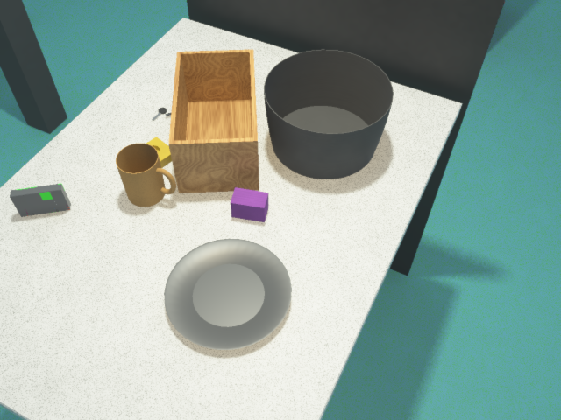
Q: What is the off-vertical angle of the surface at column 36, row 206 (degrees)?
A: 0
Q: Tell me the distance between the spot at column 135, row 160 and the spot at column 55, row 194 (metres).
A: 0.150
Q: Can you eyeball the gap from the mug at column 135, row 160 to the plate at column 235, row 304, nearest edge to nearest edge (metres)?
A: 0.120
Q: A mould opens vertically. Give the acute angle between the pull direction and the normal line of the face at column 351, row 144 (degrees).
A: 86
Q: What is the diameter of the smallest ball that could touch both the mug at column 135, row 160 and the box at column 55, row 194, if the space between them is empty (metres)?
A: 0.102
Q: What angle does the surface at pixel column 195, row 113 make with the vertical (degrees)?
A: 90
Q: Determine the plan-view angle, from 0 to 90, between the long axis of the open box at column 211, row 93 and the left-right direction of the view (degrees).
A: 87
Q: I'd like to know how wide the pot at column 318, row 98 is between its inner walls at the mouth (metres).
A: 0.236
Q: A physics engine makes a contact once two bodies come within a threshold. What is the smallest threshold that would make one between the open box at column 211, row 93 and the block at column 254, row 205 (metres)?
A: 0.026
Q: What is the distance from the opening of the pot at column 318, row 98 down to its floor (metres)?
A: 0.132
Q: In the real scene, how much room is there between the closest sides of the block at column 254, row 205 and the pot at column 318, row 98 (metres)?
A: 0.093
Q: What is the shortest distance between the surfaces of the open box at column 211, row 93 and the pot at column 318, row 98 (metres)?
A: 0.015
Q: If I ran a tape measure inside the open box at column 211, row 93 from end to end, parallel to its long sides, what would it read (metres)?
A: 0.242
